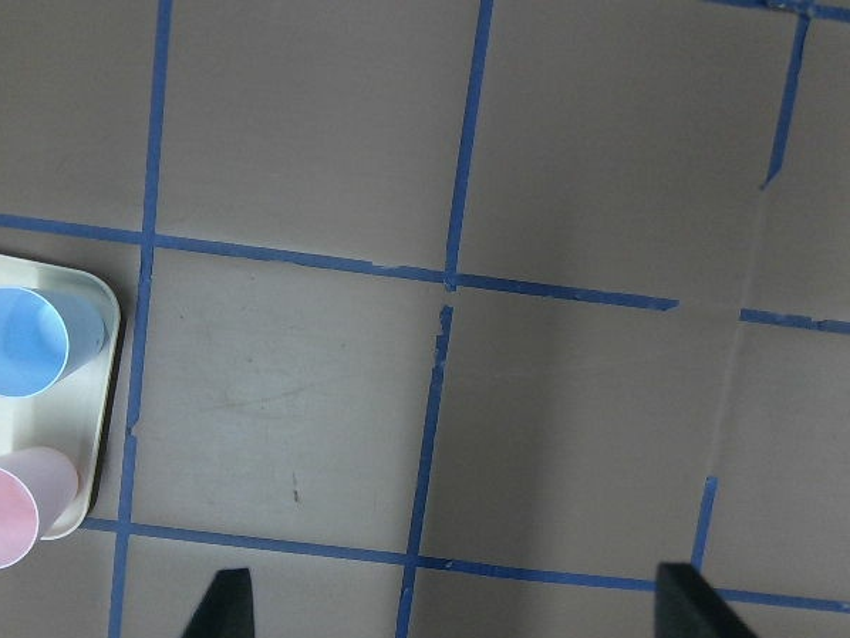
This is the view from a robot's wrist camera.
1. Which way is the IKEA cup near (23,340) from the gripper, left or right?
left
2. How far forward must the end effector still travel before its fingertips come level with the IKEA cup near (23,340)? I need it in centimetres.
33.7 cm
